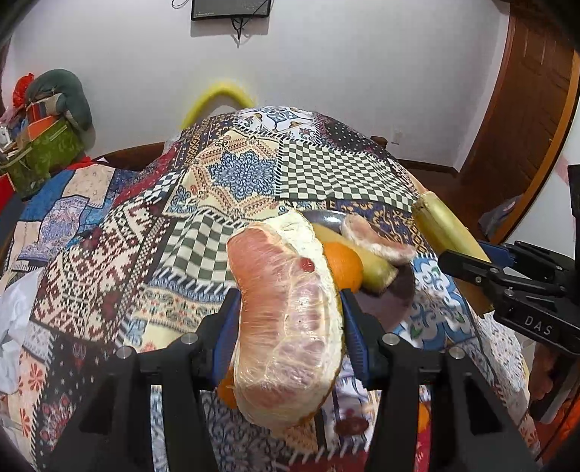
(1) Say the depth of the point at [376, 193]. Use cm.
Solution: 36.8
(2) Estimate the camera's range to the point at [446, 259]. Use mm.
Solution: 141
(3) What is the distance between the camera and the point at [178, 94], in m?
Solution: 1.022
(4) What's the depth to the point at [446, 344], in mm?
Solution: 185
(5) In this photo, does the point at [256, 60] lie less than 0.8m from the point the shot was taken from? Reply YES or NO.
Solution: NO
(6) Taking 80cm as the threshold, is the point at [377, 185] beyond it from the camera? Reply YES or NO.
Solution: NO
